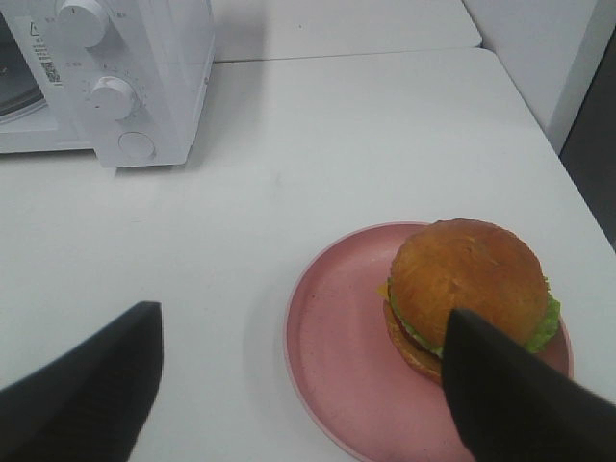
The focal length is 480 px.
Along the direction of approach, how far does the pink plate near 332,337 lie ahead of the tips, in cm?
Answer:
22 cm
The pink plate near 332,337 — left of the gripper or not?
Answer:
no
